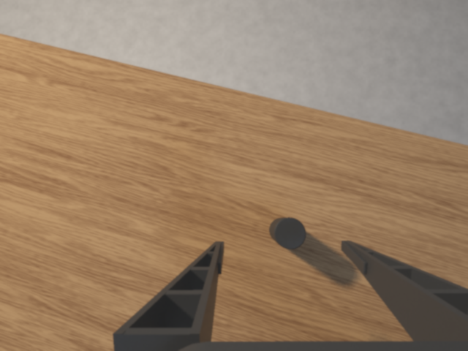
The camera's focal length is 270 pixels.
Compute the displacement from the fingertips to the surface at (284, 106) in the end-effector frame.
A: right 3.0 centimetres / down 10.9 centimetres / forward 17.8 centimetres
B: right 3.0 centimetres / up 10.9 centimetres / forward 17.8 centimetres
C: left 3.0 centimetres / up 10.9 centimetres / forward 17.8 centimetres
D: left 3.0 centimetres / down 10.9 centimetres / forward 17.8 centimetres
B: right 3.0 centimetres / up 10.9 centimetres / forward 17.8 centimetres
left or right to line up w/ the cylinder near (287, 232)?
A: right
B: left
A: right
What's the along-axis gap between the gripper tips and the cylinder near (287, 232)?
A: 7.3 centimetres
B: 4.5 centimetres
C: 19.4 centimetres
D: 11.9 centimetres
A: 7.3 centimetres
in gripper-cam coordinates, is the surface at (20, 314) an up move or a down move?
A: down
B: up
A: down
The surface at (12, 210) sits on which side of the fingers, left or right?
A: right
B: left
B: left
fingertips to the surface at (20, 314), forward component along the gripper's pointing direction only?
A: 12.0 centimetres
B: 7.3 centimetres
A: 12.0 centimetres
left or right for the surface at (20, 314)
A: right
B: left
B: left
